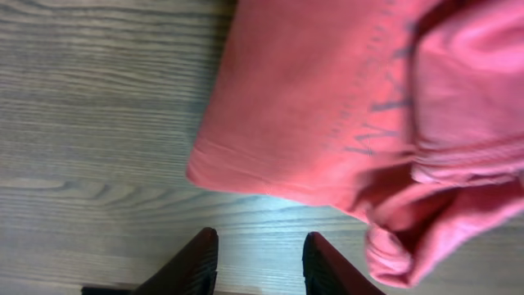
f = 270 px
Along the tool axis, the fabric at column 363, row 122 sits beyond the tool tip by 0.060 m.
The left/right displacement of the fabric relative to the tool tip is 0.053 m to the right.
For pointing at the fabric, the required shift in the wrist image is up.
